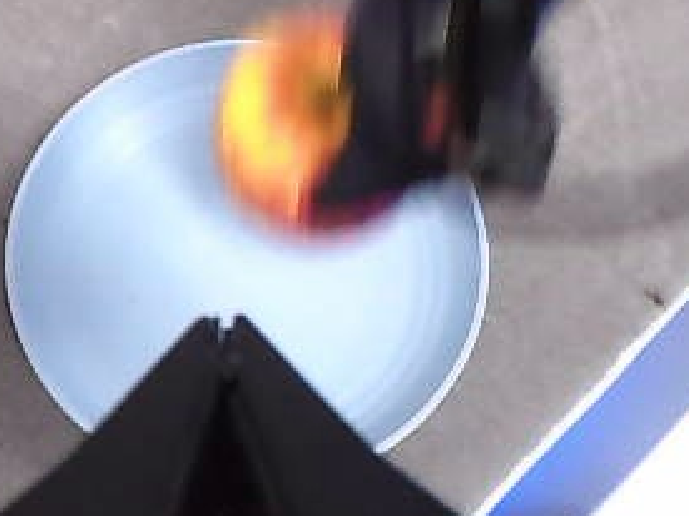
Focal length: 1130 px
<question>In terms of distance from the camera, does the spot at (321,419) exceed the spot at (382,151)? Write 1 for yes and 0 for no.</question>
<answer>0</answer>
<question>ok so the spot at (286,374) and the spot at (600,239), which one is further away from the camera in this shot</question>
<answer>The spot at (600,239)</answer>
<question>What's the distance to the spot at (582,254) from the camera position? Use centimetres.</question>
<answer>51.1 cm</answer>
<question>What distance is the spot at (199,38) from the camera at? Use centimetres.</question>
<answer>53.4 cm</answer>
